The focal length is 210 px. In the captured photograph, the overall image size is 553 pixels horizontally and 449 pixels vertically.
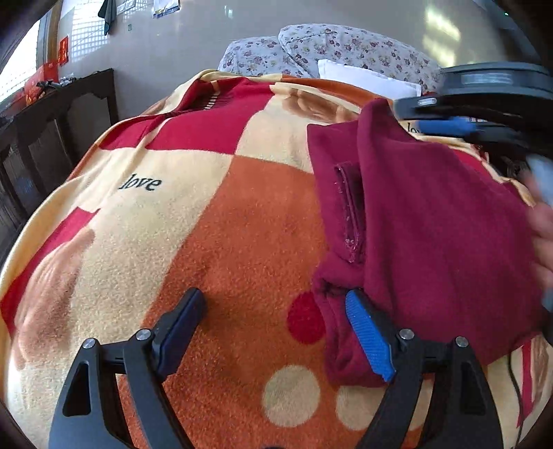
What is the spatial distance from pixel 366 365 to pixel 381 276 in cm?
4.7

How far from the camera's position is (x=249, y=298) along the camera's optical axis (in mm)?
116

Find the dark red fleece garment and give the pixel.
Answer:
(431, 214)

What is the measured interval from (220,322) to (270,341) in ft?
0.095

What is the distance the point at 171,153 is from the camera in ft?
0.618

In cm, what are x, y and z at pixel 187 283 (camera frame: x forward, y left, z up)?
(11.3, 5.0, -2.9)

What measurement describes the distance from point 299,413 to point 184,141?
24.7 cm

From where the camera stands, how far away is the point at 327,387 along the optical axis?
9.0 cm

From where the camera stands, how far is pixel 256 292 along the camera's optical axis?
0.119 metres

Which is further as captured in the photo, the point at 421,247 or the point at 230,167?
the point at 230,167

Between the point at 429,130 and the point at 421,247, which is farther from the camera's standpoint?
the point at 429,130

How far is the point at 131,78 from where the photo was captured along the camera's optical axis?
2.854 feet

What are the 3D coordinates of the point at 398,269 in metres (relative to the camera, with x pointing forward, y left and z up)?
(0.103, -0.069, -0.021)

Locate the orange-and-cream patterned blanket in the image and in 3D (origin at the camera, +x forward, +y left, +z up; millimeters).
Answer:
(207, 225), at (139, 46, 5)

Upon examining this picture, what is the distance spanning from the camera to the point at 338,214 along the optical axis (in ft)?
0.421

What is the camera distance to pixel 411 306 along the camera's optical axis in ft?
0.310

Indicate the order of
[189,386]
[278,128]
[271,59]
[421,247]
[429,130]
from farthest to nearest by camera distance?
[271,59] > [278,128] > [429,130] > [421,247] > [189,386]

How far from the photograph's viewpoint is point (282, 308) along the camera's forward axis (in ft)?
0.380

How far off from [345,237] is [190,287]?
0.093m
